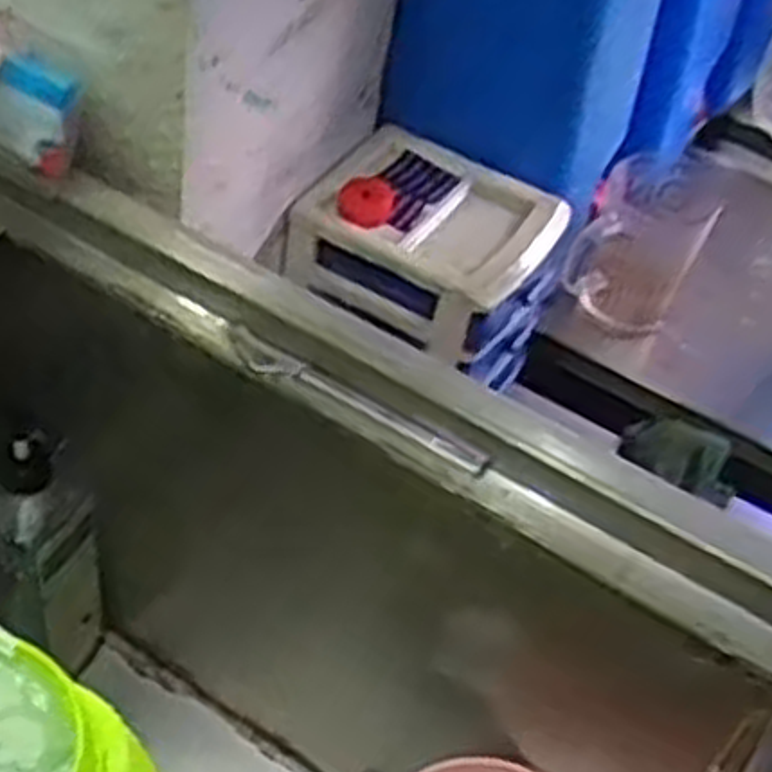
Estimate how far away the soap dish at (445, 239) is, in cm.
92.4
